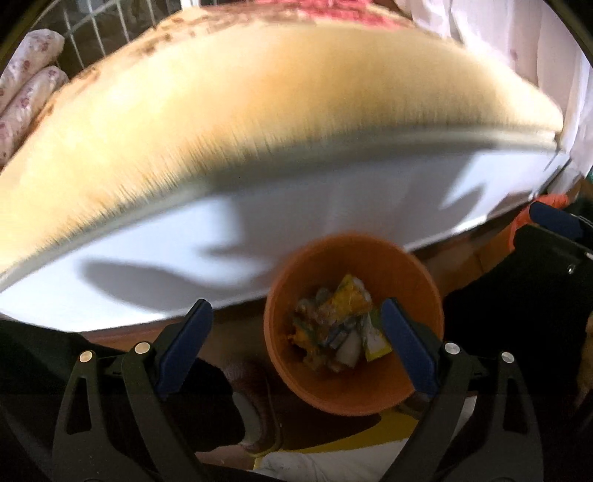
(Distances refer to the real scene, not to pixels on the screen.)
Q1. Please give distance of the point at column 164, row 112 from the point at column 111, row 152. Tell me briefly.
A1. Looks like 3.4 centimetres.

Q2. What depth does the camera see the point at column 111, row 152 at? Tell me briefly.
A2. It's roughly 7.8 centimetres from the lens.

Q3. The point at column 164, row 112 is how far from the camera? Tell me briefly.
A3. It's roughly 8.0 centimetres from the lens.

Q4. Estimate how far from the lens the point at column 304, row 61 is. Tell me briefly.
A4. Maybe 8.6 centimetres.

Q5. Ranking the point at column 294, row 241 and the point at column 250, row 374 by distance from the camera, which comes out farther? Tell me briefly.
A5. Looks like the point at column 250, row 374.

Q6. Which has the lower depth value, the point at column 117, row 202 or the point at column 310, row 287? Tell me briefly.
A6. The point at column 117, row 202 is closer.

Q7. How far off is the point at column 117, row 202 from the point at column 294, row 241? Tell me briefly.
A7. The distance is about 21.7 centimetres.

